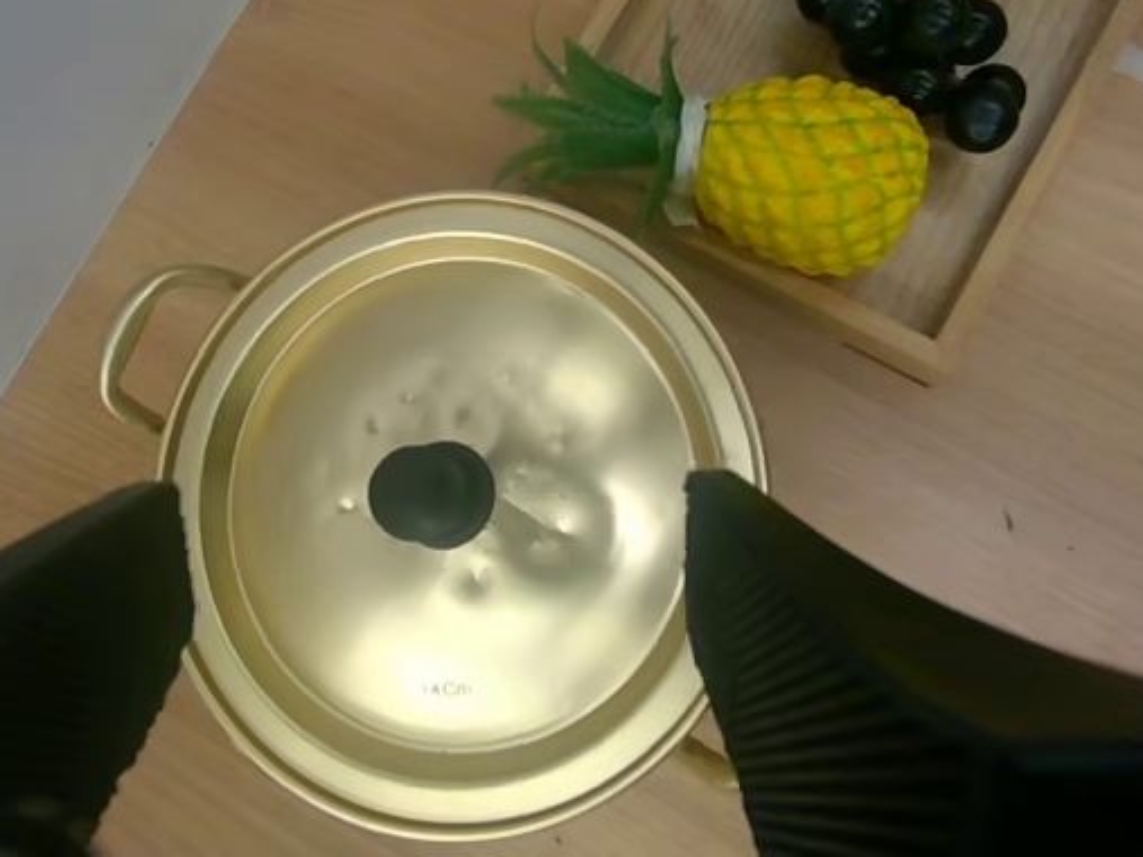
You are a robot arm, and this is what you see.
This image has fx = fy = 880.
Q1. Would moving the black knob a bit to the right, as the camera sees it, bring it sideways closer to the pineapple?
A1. yes

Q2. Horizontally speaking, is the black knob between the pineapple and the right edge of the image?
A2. no

